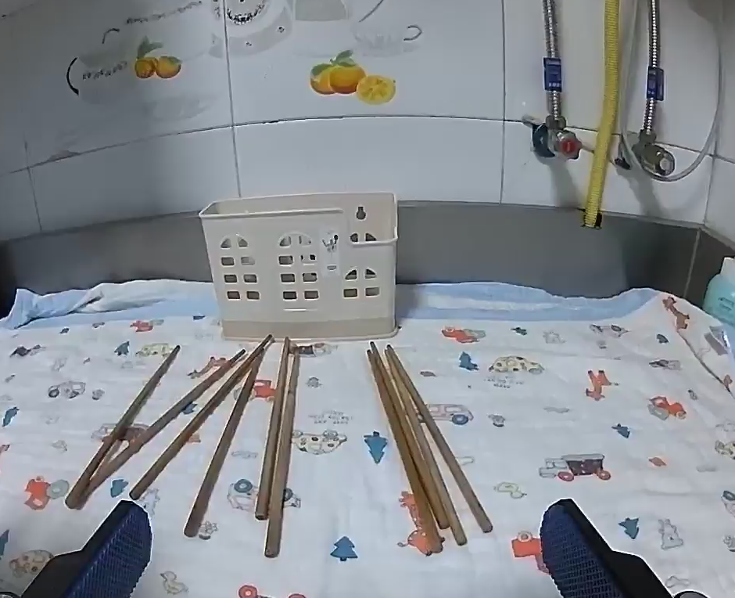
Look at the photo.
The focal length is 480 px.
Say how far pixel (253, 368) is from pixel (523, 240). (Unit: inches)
~14.5in.
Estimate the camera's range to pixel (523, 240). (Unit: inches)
~23.4in.
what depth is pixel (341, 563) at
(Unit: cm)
~26.1cm.
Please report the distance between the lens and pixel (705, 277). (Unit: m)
~0.554m.
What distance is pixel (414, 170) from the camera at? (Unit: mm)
~587mm.
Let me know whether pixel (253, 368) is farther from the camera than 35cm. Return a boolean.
True
